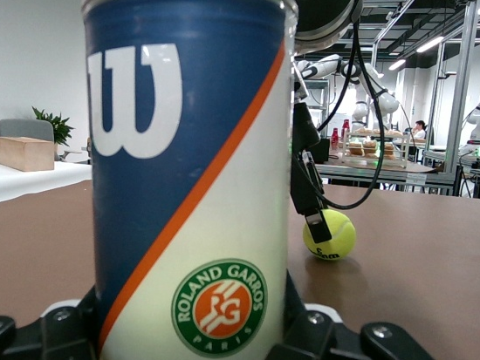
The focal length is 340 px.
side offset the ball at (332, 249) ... Right: 15.3 centimetres
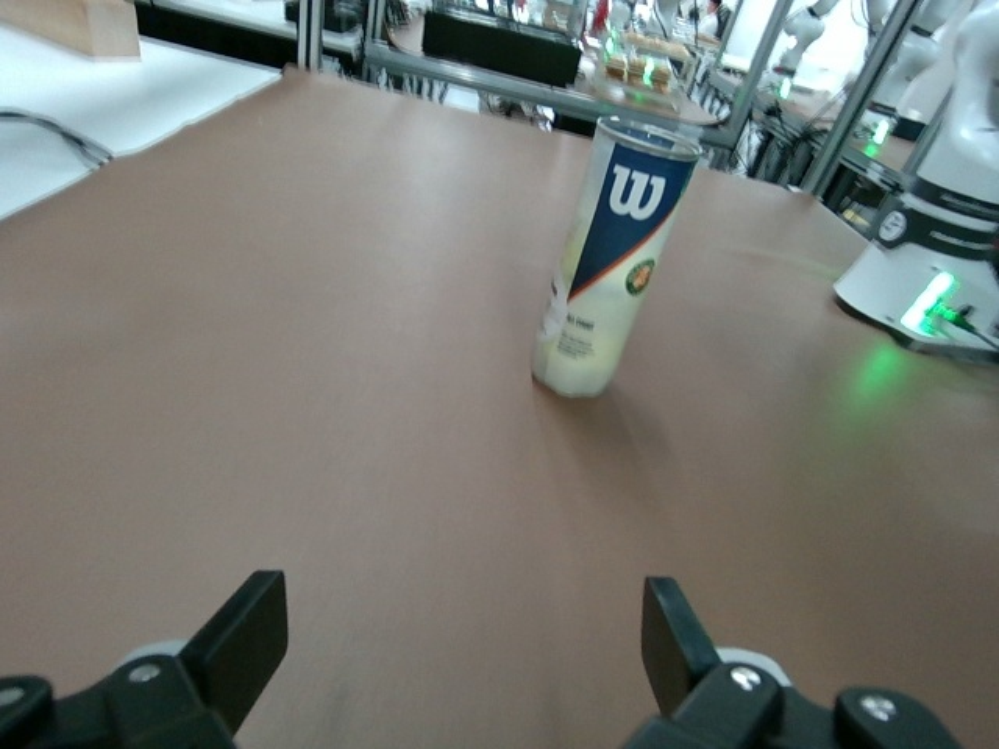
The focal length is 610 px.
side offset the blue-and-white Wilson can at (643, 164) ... Right: 10.2 centimetres
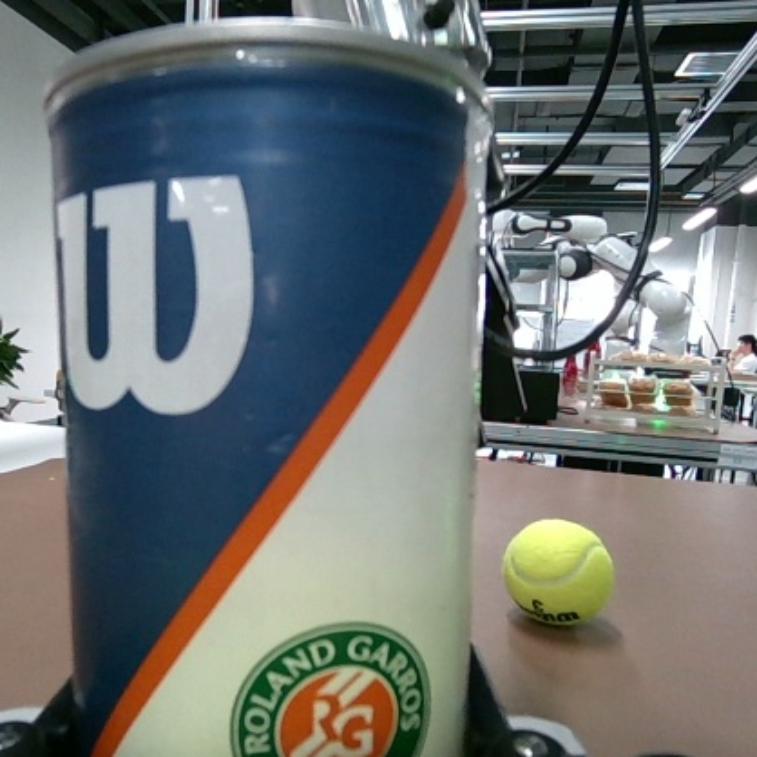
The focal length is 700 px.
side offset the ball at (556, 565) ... Right: 14.9 centimetres
